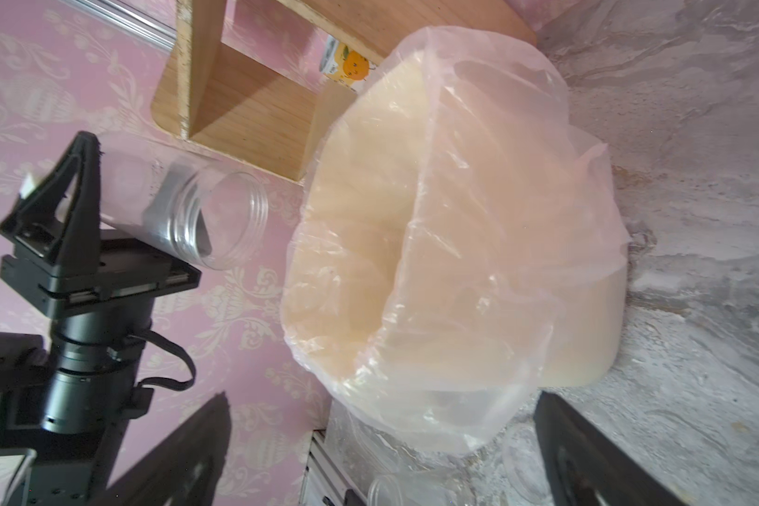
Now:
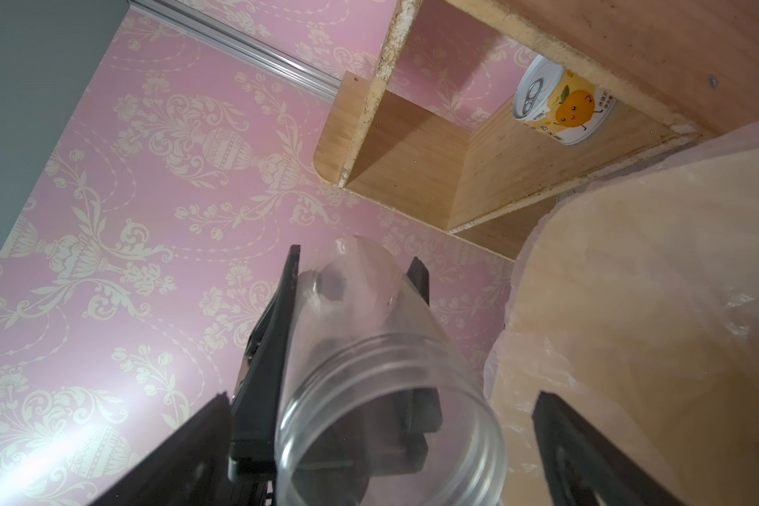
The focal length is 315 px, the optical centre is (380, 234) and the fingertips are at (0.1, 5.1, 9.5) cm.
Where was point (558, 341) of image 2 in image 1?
[336, 227]
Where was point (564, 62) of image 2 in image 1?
[313, 20]
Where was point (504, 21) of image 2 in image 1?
out of view
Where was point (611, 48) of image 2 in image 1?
[343, 14]
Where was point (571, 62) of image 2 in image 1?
[316, 20]
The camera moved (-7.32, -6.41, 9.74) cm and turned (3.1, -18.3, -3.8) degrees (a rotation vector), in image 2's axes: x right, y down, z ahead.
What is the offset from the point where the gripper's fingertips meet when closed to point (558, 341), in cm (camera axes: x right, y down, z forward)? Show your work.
Same point in image 1: (336, 227)
Lens distortion: small
Corrected for the turn = (336, 227) rotated by (-3.1, 18.3, 3.8) degrees = (437, 245)
Parallax in x = 437 − 558 = -121 px
Pixels from centre = 437 − 380 = 57 px
Depth = (focal length × move right − pixels from centre × move ahead) / parallax = (315 × (-7.32) − 57 × 9.74) / (-121) = (-2305.8 − 555.18) / (-121) = -2860.98 / (-121) = 23.6 cm
Right of the camera ≈ 13.4 cm
Down from the camera ≈ 7.5 cm
From the fingertips = (right, down, depth) − fingertips = (13.4, 7.5, 23.6) − (0.1, 5.1, 9.5) = (13.3, 2.4, 14.1) cm
Between the fingers? no
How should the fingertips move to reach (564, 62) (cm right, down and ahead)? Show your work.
Same point in image 1: (313, 20)
Lens distortion: small
Corrected for the turn = (313, 20) rotated by (-3.1, 18.3, 3.8) degrees = (428, 45)
Parallax in x = 428 − 564 = -136 px
Pixels from centre = 428 − 380 = 48 px
Depth = (focal length × move right − pixels from centre × move ahead) / parallax = (315 × (-7.32) − 48 × 9.74) / (-136) = (-2305.8 − 467.52) / (-136) = -2773.32 / (-136) = 20.4 cm
Right of the camera ≈ 12.0 cm
Down from the camera ≈ -10.4 cm
From the fingertips = (right, down, depth) − fingertips = (12.0, -10.4, 20.4) − (0.1, 5.1, 9.5) = (11.9, -15.5, 10.9) cm
Between the fingers? no
